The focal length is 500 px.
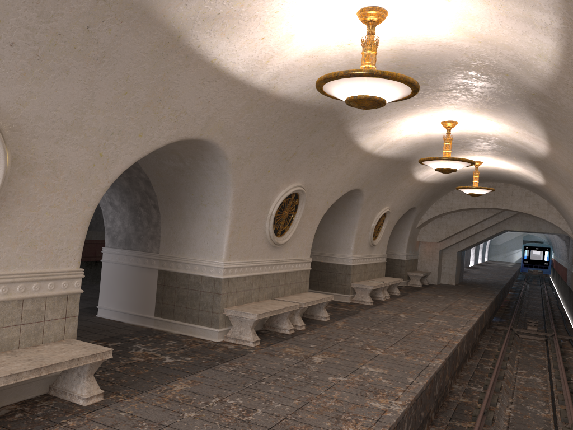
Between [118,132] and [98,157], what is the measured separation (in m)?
0.33

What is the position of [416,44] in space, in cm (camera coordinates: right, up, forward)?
(146, 192, 558)

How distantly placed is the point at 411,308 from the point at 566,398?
4.28m

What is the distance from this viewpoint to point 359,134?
890 centimetres

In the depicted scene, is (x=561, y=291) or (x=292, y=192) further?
(x=561, y=291)

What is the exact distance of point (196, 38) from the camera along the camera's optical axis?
4747 mm

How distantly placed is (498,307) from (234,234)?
17.4 metres

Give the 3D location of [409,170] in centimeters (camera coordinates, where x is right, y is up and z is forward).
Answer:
(317, 115, 1282)

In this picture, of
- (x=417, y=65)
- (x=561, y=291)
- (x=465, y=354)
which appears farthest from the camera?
(x=561, y=291)

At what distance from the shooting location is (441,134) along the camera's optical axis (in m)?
10.2

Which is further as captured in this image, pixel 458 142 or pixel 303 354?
pixel 458 142

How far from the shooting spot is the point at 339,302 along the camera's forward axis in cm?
1295

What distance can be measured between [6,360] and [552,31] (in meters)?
5.30

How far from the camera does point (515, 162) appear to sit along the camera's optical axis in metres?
12.1

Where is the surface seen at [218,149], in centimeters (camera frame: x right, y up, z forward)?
(-91, 87, 662)

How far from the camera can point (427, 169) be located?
13594mm

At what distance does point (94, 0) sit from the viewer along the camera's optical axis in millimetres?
3828

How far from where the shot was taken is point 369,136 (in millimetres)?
9251

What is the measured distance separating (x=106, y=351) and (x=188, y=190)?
3.37 metres

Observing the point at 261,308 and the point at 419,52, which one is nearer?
the point at 419,52

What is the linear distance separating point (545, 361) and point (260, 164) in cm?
1016

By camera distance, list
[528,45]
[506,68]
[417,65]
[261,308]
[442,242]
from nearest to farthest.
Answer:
1. [528,45]
2. [506,68]
3. [417,65]
4. [261,308]
5. [442,242]

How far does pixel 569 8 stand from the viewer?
3421mm
